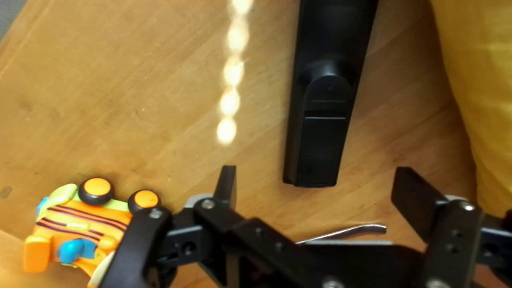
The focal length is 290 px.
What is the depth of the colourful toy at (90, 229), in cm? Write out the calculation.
Real size: about 8.7 cm
Opposite edges: (80, 268), (104, 179)
Size in pixels = sqrt((104 - 80)^2 + (268 - 179)^2) = 92 px
Depth = focal length * real size / size in pixels = 290 * 8.7 / 92 = 27.4 cm
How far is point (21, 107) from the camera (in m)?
0.23
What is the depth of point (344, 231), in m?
0.33
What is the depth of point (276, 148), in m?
0.27
